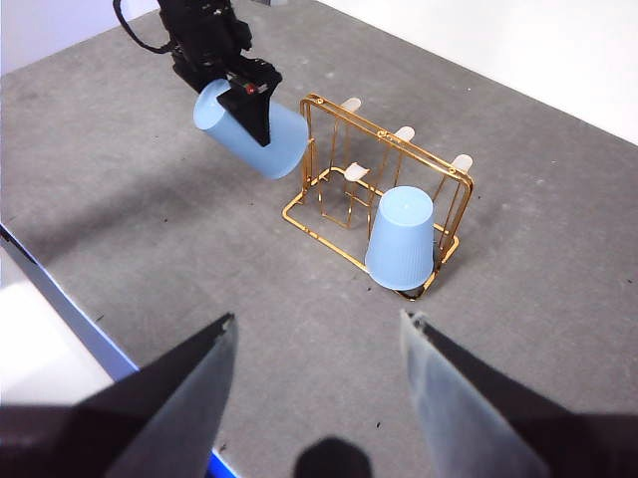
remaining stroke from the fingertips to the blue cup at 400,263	331mm
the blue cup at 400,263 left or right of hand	right
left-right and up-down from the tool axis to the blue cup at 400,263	81mm right; 131mm down
